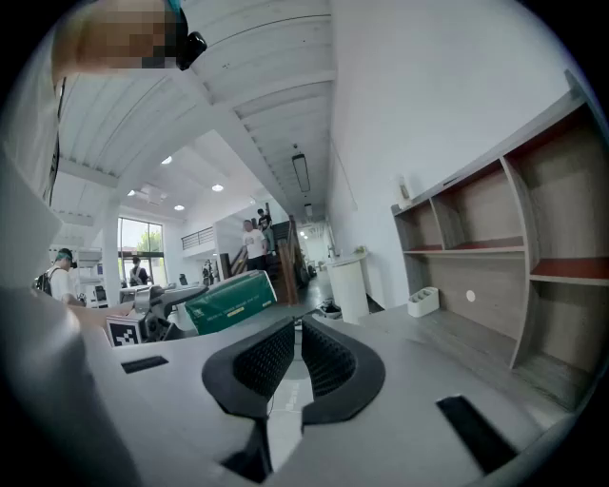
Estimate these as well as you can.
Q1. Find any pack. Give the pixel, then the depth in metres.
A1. <234, 299>, 0.23 m

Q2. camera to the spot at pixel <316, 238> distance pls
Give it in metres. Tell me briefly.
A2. It's roughly 5.30 m from the lens.

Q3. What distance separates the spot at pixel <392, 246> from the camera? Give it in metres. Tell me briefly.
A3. 1.07 m.

